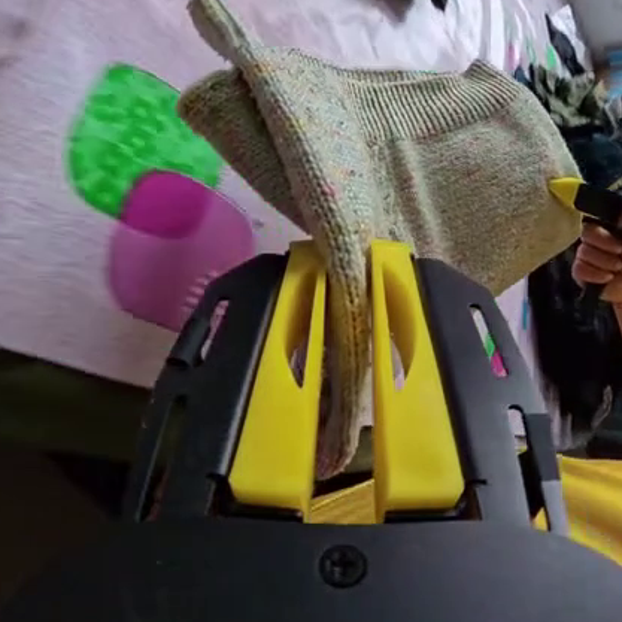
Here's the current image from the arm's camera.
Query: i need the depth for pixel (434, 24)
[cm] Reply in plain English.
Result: Pixel (434, 24) is at a depth of 70.0 centimeters.
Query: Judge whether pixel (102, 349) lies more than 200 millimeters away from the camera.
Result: yes
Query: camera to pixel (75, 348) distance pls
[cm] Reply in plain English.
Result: The camera is separated from pixel (75, 348) by 33.6 centimeters.
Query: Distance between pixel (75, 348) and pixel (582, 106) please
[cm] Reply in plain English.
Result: The 3D distance between pixel (75, 348) and pixel (582, 106) comes to 172.9 centimeters.
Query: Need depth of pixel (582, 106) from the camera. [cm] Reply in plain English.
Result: Pixel (582, 106) is at a depth of 125.4 centimeters.
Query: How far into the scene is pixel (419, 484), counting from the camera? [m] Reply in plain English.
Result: From the lens, pixel (419, 484) is about 0.068 meters away.
